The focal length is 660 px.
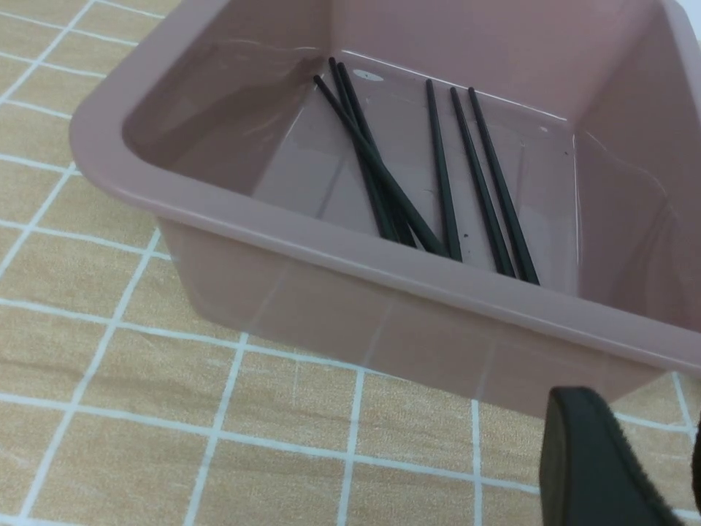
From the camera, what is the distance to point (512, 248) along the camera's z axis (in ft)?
1.083

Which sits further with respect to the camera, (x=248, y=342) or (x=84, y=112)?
(x=248, y=342)

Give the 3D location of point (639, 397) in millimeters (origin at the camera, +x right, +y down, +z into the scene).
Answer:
(125, 58, 278)

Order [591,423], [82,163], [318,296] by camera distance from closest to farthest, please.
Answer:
[591,423]
[82,163]
[318,296]

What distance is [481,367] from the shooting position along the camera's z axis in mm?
223

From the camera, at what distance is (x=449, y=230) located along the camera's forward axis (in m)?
0.326

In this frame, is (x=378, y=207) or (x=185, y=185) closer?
(x=185, y=185)

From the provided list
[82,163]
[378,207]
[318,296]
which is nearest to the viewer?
[82,163]

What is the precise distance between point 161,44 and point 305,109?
6.38 inches

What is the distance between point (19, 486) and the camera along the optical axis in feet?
0.679

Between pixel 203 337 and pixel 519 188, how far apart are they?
199 mm

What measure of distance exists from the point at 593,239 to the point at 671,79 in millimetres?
82

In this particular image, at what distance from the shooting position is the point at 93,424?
225 mm

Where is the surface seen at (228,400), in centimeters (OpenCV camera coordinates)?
(-4.4, 4.9, 23.9)

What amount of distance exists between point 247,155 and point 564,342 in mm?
176

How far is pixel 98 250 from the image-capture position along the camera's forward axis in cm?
27.8

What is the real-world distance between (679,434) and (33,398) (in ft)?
0.810

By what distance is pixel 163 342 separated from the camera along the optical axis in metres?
0.252

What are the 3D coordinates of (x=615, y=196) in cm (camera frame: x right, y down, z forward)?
(13.0, -3.3, 31.7)

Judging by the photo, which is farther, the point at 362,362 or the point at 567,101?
the point at 567,101

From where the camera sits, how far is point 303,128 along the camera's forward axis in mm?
366

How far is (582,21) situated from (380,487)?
0.288m

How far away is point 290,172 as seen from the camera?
0.337 metres
